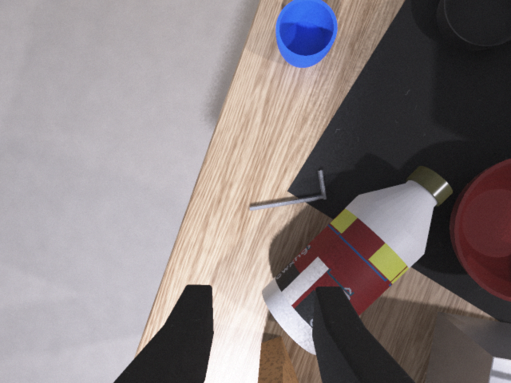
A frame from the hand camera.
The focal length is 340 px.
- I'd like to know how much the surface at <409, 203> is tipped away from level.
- around 36°
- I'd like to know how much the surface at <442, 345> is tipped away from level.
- around 90°
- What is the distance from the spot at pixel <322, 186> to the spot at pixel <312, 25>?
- around 13.4cm
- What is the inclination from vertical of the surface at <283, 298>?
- around 45°
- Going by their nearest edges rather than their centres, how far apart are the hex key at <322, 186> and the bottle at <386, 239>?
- around 2.0cm
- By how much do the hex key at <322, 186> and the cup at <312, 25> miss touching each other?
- around 8.5cm
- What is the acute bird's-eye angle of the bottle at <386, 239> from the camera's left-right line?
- around 45°
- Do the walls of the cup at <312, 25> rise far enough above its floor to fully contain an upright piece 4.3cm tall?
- no
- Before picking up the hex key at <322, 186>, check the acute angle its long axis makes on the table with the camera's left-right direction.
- around 9°
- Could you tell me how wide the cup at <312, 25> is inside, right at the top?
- around 4.1cm
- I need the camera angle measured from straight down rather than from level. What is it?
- around 4°
